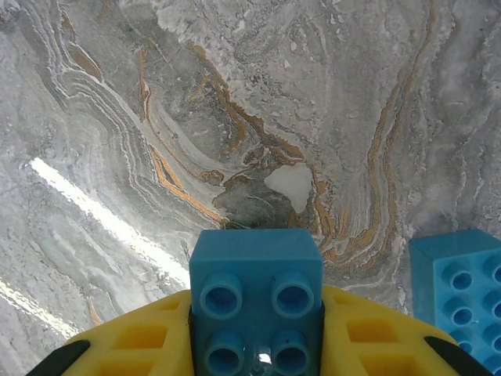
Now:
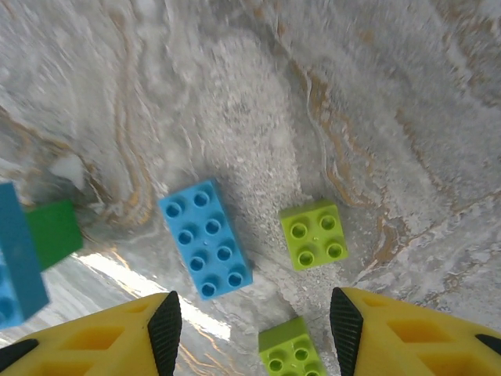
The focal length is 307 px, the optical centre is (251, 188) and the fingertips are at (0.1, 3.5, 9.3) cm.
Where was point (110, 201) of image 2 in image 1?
[333, 235]
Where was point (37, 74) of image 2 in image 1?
[287, 39]
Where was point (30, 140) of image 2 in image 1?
[248, 133]
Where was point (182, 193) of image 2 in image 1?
[470, 258]
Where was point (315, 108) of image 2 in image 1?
out of view
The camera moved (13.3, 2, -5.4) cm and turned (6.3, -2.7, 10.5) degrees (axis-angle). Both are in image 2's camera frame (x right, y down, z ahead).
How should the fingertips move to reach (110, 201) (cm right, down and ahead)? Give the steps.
In image 1: (333, 235)
Lens distortion: small
Without the rotation = (333, 235) rotated by (-6.3, 2.7, -10.5) degrees = (361, 253)
Shift in x = 361 − 110 = 251 px
Pixels from centre = 361 − 251 = 110 px
Depth = (focal length × move right − pixels from centre × move ahead) ÷ shift = (307 × 13.3 − 110 × (-5.4)) ÷ 251 = (4083.1 − (-594)) ÷ 251 = 4677.1 ÷ 251 = 18.6 cm
Right of the camera = (x − centre x) × depth ÷ focal length = (110 − 251) × 18.6 ÷ 307 = -8.5 cm
Down from the camera = (y − centre y) × depth ÷ focal length = (201 − 188) × 18.6 ÷ 307 = 0.8 cm
Offset = (right, down, depth) − fingertips = (-8.5, 0.8, 18.6) − (0.1, 3.5, 9.3) = (-8.6, -2.7, 9.3) cm
Is that point where the fingertips would close? no
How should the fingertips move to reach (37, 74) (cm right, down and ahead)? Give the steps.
In image 1: (287, 39)
Lens distortion: small
Without the rotation = (287, 39) rotated by (-6.3, 2.7, -10.5) degrees = (276, 73)
Shift in x = 276 − 37 = 239 px
Pixels from centre = 276 − 251 = 25 px
Depth = (focal length × move right − pixels from centre × move ahead) ÷ shift = (307 × 13.3 − 25 × (-5.4)) ÷ 239 = (4083.1 − (-135)) ÷ 239 = 4218.1 ÷ 239 = 17.6 cm
Right of the camera ≈ -12.4 cm
Down from the camera ≈ -6.6 cm
Offset = (right, down, depth) − fingertips = (-12.4, -6.6, 17.6) − (0.1, 3.5, 9.3) = (-12.5, -10.1, 8.3) cm
Is that point where the fingertips would close? no
